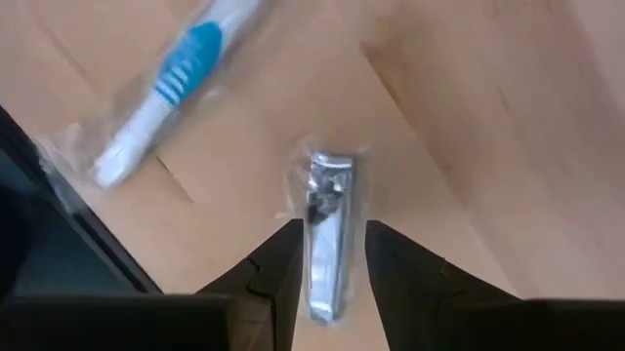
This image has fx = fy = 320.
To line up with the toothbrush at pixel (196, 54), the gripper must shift left.
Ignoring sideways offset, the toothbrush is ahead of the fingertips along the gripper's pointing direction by 0.011 m.
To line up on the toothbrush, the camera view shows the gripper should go up.
